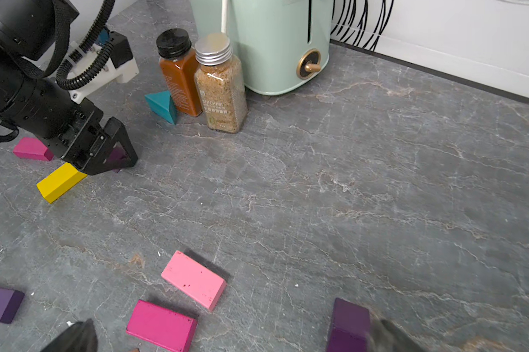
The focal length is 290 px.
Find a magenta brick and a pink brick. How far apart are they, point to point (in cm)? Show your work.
Magenta brick: pixel (161, 326), depth ≈ 26.2 cm
Pink brick: pixel (193, 280), depth ≈ 28.1 cm
Difference in the image plane ≈ 4.2 cm
Depth difference = 28.1 - 26.2 = 1.9 cm
Straight-line distance = √(difference in the image plane² + depth difference²) = √(4.2² + 1.9²) = 4.6 cm
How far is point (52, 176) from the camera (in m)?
0.38
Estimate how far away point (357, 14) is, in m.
0.47
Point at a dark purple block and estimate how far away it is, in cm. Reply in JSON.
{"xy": [344, 342], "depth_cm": 22.7}
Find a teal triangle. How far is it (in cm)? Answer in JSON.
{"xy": [161, 106], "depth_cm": 41.0}
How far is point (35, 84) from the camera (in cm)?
27.3
